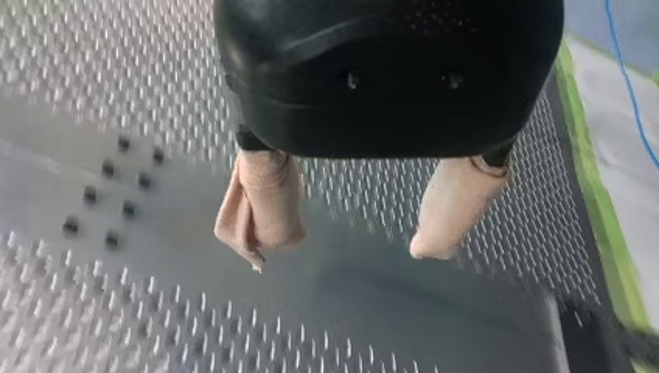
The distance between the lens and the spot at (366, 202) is 487 millimeters.
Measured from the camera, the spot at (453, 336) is 427 millimeters away.
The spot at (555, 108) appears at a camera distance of 760 millimeters.
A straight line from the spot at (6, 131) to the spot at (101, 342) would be 201 millimeters long.
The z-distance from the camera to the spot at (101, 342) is 320 millimeters.
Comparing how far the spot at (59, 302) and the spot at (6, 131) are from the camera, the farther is the spot at (6, 131).
